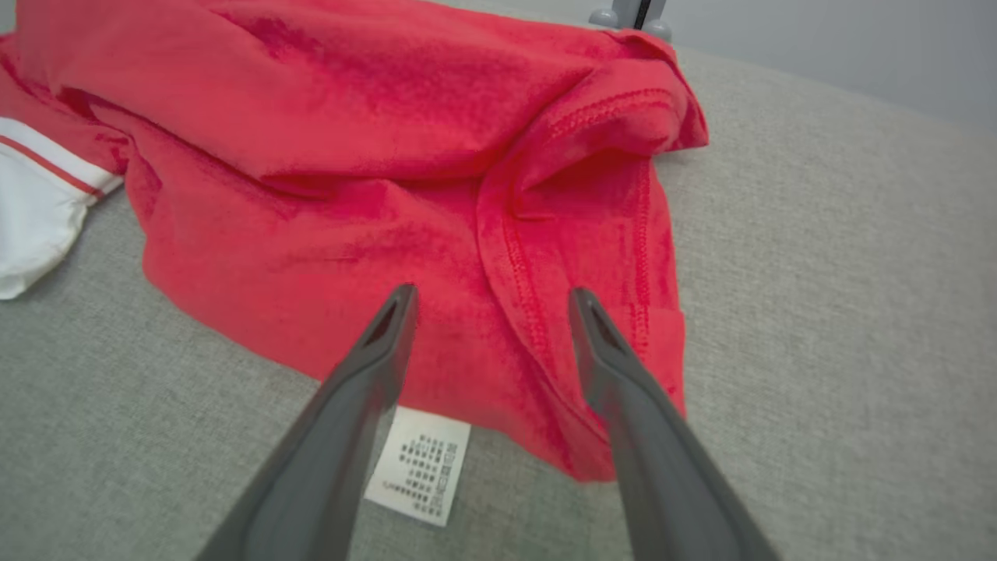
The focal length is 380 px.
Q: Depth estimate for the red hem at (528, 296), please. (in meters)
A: 0.135 meters
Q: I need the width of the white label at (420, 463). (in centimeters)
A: 2.5 centimeters
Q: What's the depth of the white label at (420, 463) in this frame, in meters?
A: 0.117 meters
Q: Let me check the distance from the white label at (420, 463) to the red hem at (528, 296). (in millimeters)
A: 64 millimeters
